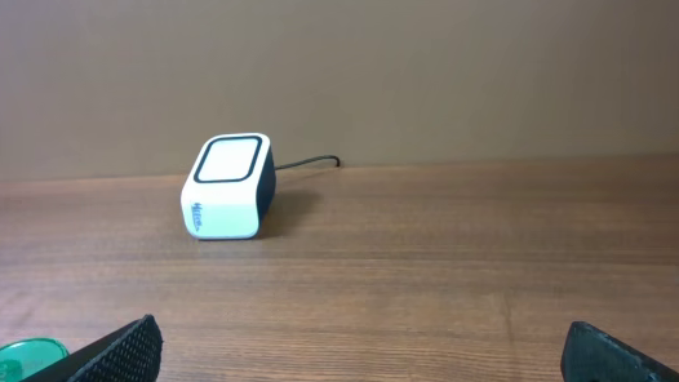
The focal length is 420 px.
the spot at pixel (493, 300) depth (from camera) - 14 in
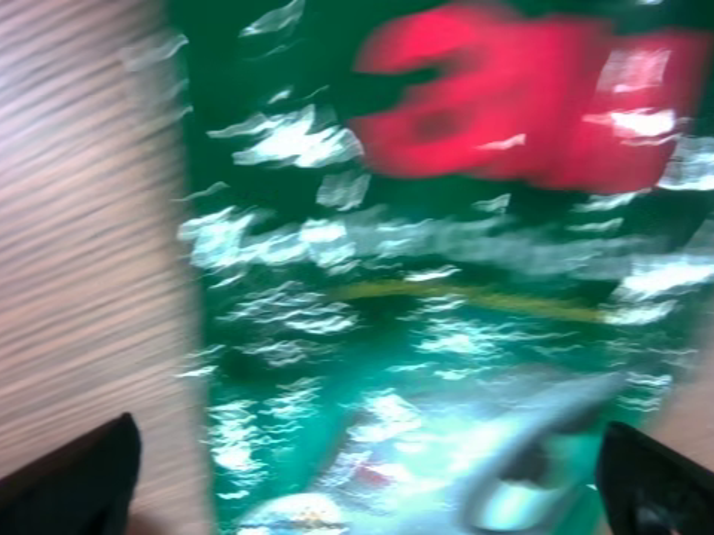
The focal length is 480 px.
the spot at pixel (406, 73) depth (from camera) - 4 in
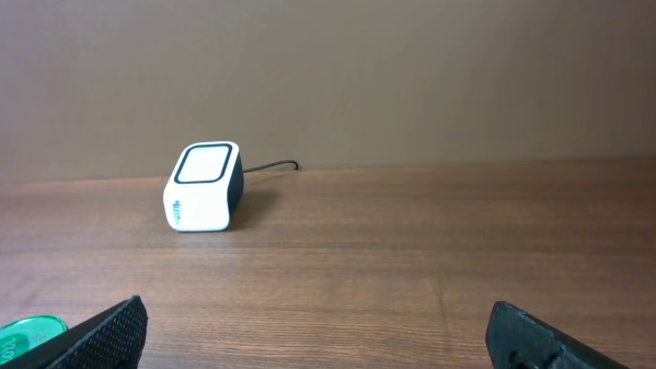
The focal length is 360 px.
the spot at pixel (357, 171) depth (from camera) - 24 in
